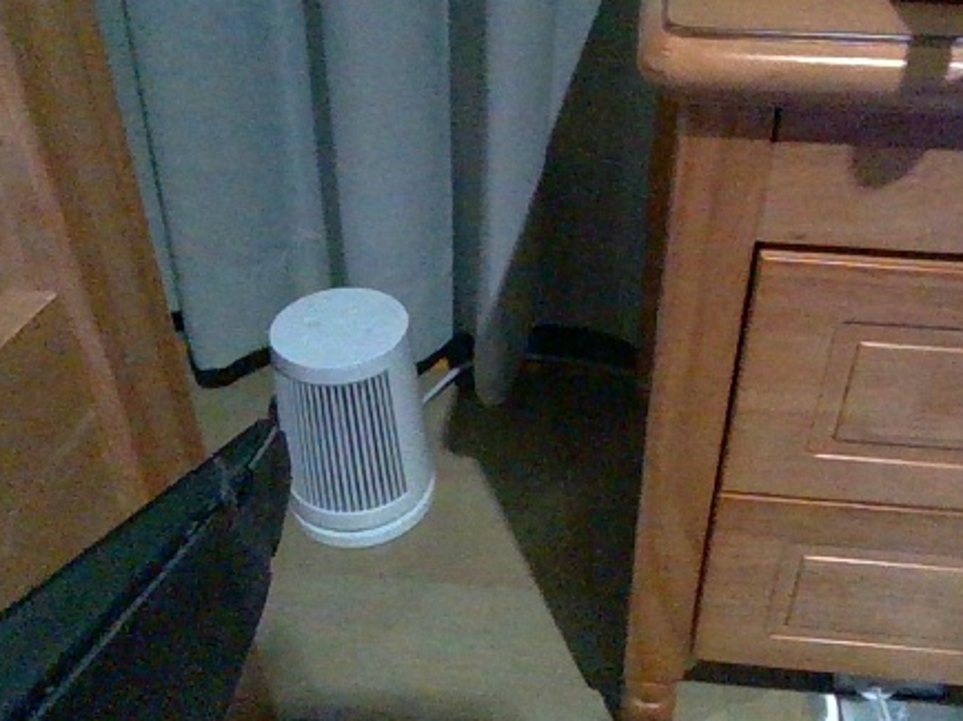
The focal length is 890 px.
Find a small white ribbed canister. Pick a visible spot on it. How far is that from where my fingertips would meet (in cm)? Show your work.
Where the fingertips would meet: pixel (638, 459), depth ≈ 10.2 cm
Small white ribbed canister: pixel (351, 420), depth ≈ 71.3 cm
Forward = object depth - fingertip depth = 71.3 - 10.2 = 61.1 cm
Right of the fingertips ≈ -17.7 cm
Down from the fingertips ≈ 9.7 cm
Straight-line distance = √(forward² + right² + down²) = √(61.1² + (-17.7)² + 9.7²) = 64.3 cm
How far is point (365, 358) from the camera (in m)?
0.69
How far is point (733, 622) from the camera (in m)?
0.53
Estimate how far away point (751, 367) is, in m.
0.42
